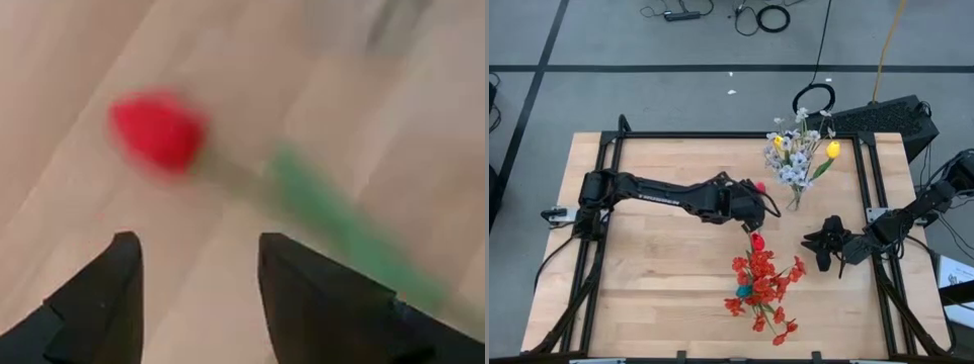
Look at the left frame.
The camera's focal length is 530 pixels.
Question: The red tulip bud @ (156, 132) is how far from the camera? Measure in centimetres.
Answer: About 25.9 cm

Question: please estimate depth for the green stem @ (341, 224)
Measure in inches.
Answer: About 9.4 in

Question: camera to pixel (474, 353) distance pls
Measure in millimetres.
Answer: About 66 mm

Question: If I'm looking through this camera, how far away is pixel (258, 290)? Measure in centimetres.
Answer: About 23.3 cm

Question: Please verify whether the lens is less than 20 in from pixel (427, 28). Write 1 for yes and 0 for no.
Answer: 1

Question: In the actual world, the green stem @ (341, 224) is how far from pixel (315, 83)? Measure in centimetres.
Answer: About 6.8 cm

